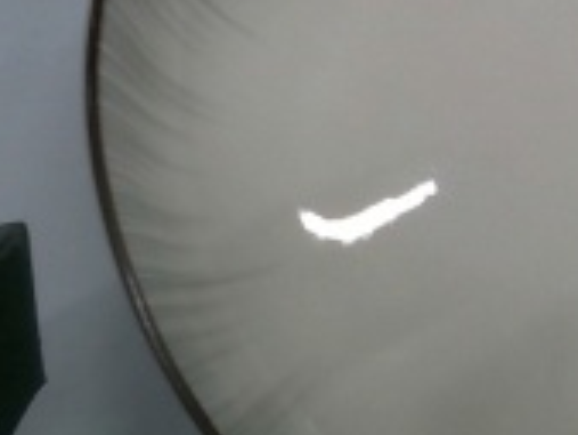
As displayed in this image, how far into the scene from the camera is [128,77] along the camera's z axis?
0.110m

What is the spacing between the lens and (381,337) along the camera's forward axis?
127 millimetres

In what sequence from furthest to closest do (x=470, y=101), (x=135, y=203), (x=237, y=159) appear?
(x=470, y=101) → (x=237, y=159) → (x=135, y=203)

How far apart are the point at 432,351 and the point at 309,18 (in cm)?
6.6

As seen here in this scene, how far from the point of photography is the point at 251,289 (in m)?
0.123

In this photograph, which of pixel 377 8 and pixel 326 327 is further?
pixel 377 8

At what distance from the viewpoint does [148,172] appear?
0.110 meters

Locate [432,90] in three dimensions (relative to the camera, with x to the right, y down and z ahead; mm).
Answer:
(28, -25, 146)

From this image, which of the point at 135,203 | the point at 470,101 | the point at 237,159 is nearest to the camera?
the point at 135,203

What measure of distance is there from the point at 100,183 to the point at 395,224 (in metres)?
0.057

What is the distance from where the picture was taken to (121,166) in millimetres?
105

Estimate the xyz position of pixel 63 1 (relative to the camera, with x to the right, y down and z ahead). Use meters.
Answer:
(-0.044, -0.042, 0.141)

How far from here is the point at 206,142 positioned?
0.410 feet

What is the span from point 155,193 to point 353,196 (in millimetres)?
39

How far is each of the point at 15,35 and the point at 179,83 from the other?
0.038 metres

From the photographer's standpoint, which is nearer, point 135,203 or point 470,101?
point 135,203

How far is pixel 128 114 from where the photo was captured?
108 mm

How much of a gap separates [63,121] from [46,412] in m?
0.051

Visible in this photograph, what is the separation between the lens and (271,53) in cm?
13.8

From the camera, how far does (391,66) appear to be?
5.75 inches

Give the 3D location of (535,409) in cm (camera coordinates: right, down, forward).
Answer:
(4.2, 3.3, 13.0)

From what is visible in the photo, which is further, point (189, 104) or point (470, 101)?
point (470, 101)

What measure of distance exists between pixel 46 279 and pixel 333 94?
6.2 centimetres
